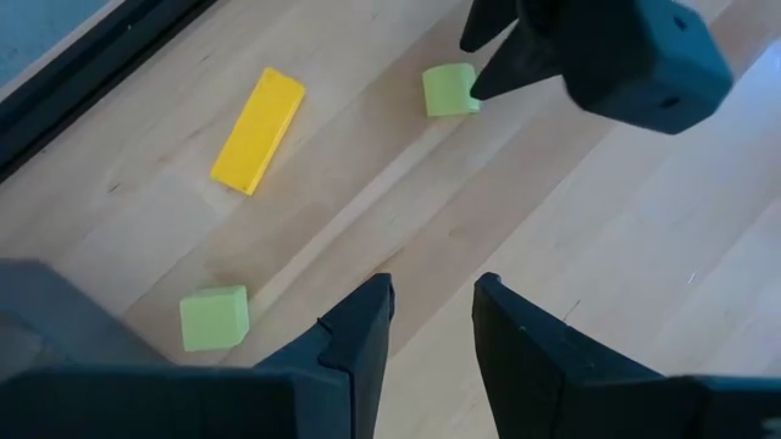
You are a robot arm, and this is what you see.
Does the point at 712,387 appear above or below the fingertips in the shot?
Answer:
below
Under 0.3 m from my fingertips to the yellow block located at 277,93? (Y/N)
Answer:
Y
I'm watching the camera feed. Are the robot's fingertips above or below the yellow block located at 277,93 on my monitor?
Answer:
below
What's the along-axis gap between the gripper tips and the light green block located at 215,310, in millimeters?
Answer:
92 mm
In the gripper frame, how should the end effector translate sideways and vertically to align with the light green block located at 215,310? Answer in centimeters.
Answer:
left by 10.9 cm, down by 6.4 cm
